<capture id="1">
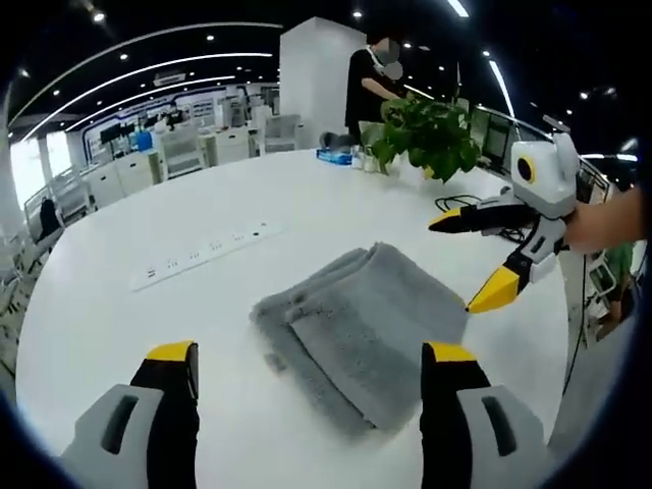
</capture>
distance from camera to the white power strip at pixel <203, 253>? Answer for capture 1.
It's 13.0 inches away.
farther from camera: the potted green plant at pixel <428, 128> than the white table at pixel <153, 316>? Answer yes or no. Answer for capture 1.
yes
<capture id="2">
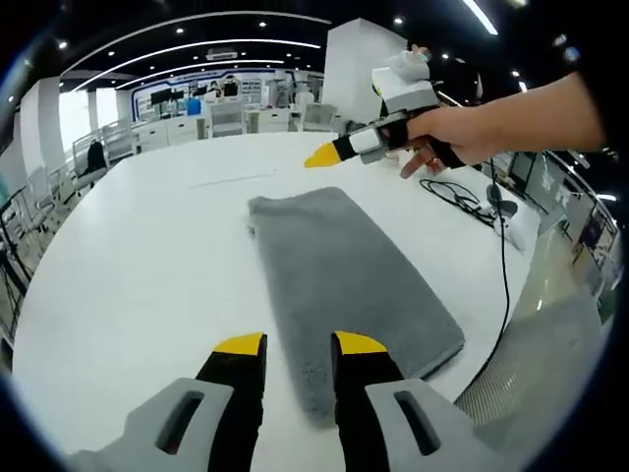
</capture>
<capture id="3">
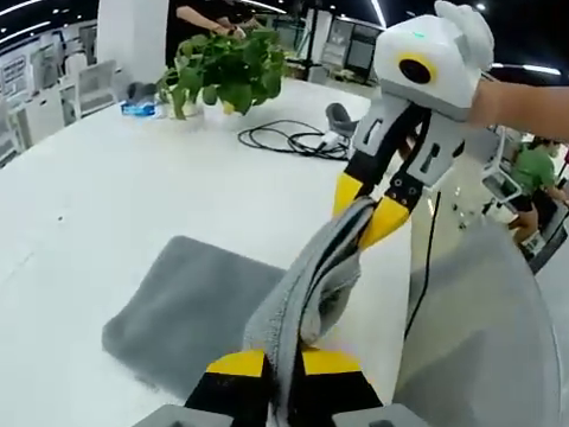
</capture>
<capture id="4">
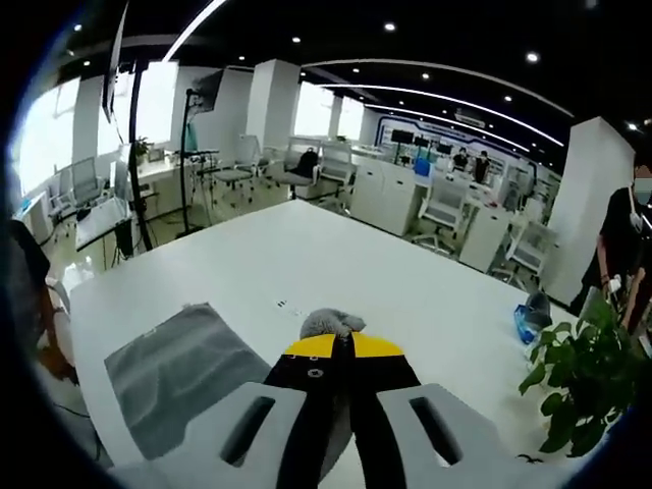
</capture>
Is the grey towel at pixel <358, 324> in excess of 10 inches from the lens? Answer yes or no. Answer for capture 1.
no
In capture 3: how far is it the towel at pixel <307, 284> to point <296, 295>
Somewhere around 0.3 inches.
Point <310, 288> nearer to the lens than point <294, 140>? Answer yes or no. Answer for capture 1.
yes
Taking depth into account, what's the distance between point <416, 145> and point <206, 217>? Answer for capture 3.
approx 12.8 inches
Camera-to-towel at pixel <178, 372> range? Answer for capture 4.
Roughly 10.3 inches from the viewpoint.
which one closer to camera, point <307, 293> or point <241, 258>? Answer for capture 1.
That would be point <307, 293>.
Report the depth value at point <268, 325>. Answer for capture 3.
It's 4.3 inches away.
